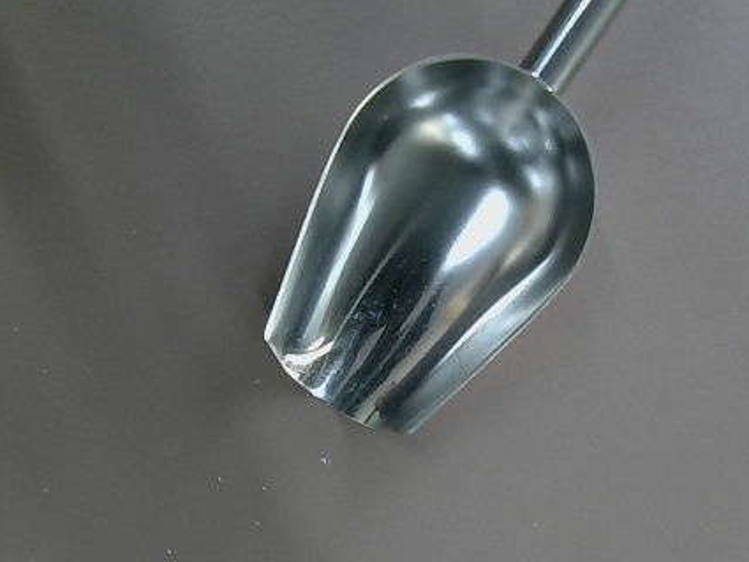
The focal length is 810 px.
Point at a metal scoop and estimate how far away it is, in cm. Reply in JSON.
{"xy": [448, 221], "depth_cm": 30.5}
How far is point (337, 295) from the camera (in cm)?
31.0
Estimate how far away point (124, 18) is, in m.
0.322
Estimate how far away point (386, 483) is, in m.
0.339
